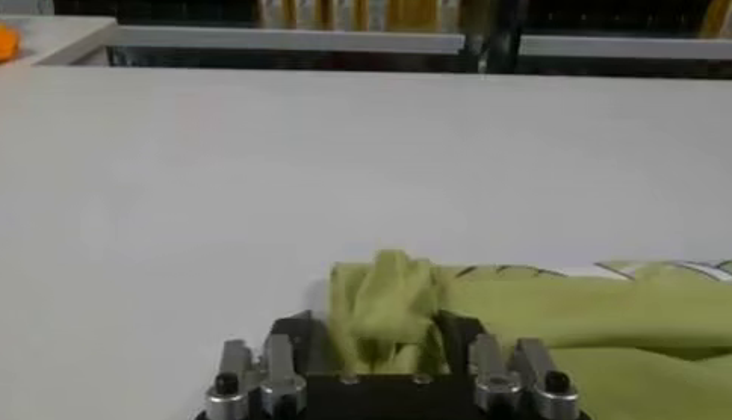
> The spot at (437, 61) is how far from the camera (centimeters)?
About 120.6cm.
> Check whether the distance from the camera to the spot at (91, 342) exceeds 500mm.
No.
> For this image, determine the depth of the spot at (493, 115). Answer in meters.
About 0.482m.
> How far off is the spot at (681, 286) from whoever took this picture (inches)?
About 10.7in.
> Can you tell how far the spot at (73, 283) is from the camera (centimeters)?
About 25.4cm.
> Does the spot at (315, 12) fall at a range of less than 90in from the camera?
Yes.
